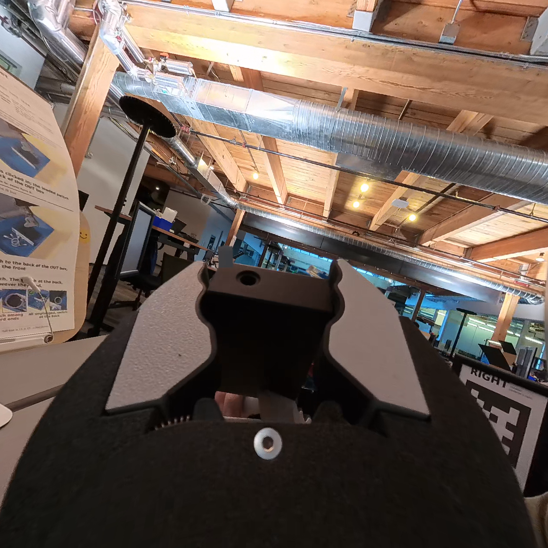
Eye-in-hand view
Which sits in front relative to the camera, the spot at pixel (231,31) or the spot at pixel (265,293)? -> spot at pixel (265,293)
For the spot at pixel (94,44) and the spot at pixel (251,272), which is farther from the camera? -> spot at pixel (94,44)
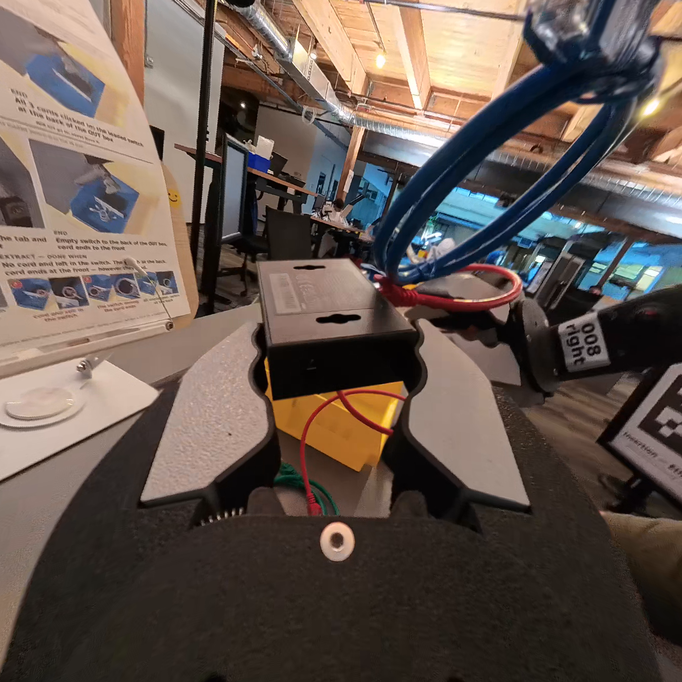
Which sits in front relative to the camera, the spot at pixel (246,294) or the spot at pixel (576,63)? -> spot at pixel (576,63)
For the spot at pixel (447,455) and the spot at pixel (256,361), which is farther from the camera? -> spot at pixel (256,361)
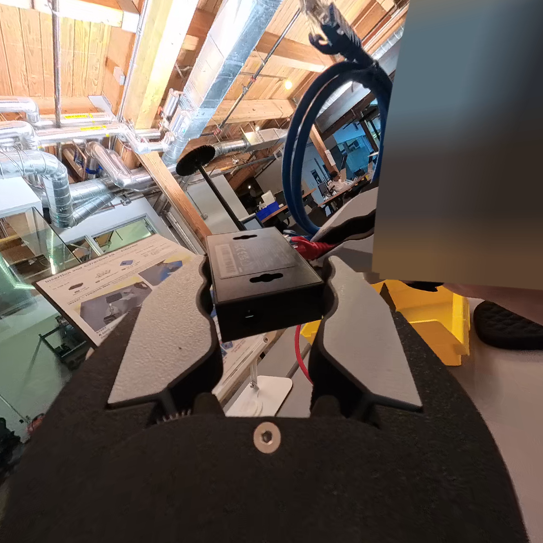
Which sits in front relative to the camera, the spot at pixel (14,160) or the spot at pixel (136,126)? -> spot at pixel (14,160)
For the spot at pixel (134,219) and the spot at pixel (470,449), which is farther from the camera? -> spot at pixel (134,219)
